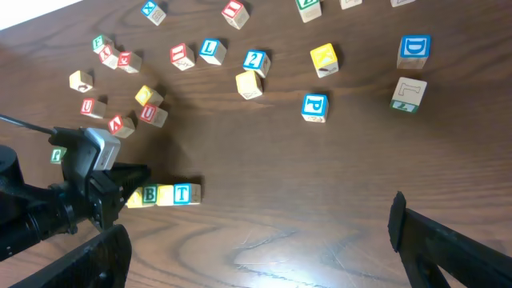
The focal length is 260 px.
How far off is the red-lettered cube seen at (182, 53) from whoever took this picture, in millimeters? Digits only.
445
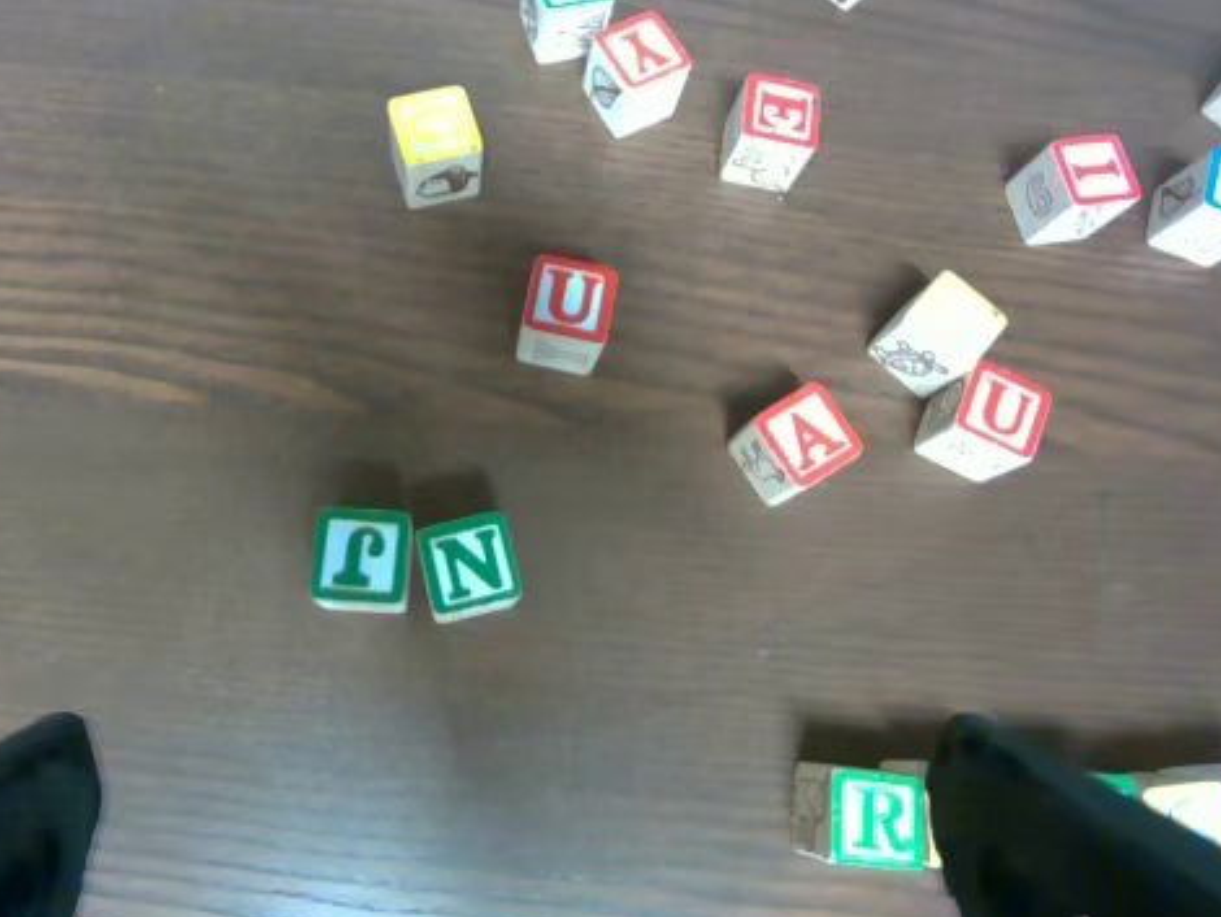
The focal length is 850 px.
How far off is the yellow block seen at (432, 115) from whoever took this picture, in millimeters? Digits only.
313
